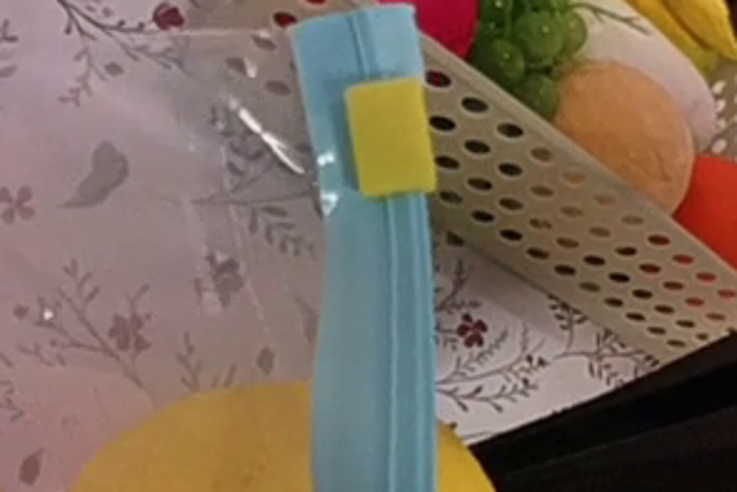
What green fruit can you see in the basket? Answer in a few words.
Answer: A bunch of grapes
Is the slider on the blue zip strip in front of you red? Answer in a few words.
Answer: No, it's yellow
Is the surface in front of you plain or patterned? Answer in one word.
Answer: Patterned
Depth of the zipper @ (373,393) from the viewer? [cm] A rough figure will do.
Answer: 9cm
